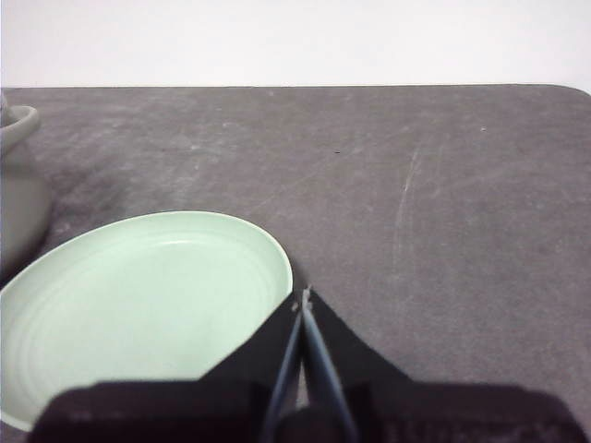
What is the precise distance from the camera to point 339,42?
2.358ft

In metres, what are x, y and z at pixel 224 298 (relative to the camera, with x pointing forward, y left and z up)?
(0.302, 0.057, -0.057)

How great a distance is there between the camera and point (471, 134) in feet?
1.771

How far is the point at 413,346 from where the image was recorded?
265 millimetres

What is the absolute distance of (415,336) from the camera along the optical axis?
272mm

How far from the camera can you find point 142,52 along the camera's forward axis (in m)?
0.774

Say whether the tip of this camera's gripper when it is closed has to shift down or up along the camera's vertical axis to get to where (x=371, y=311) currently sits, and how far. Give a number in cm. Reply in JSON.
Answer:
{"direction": "down", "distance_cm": 3.8}

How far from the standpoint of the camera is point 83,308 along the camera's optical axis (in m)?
0.299

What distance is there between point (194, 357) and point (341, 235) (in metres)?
0.165

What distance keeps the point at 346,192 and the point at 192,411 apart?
0.386 metres

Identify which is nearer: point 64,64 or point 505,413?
point 505,413

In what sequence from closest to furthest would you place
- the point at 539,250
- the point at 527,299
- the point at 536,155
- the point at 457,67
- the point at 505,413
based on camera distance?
the point at 505,413
the point at 527,299
the point at 539,250
the point at 536,155
the point at 457,67

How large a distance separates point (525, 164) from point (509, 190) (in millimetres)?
69

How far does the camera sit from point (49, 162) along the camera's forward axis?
1.727 ft

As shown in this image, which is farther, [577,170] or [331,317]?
[577,170]

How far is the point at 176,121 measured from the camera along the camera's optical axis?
0.632m

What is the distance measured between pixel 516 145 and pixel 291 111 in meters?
0.322

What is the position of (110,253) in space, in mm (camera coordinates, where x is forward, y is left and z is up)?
(340, 157, -27)

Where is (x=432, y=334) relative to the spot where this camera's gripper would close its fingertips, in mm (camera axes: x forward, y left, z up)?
(139, -85, -49)

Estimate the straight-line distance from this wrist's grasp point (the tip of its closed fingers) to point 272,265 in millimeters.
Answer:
181

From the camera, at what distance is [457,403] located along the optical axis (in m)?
0.055

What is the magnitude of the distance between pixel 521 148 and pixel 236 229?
36.2 centimetres

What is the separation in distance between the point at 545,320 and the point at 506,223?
0.374 ft

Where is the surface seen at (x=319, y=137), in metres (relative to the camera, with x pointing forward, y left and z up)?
(0.555, -0.021, 0.110)

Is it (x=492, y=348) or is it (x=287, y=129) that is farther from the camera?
(x=287, y=129)

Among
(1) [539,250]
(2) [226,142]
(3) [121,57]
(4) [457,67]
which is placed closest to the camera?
(1) [539,250]

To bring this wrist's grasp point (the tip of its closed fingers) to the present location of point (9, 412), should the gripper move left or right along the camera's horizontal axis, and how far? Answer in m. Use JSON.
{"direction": "left", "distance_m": 0.152}
